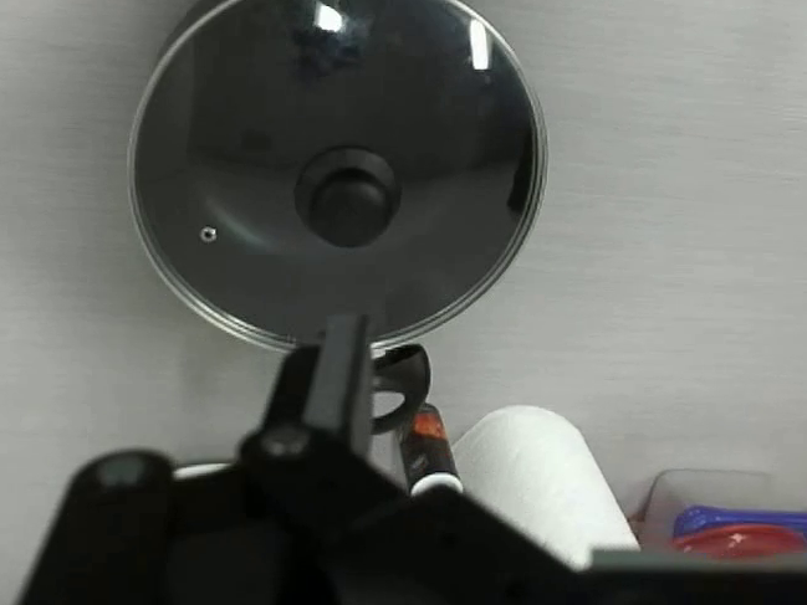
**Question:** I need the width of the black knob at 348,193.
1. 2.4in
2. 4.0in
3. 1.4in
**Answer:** 1. 2.4in

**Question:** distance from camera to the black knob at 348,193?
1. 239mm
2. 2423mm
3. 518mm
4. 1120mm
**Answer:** 3. 518mm

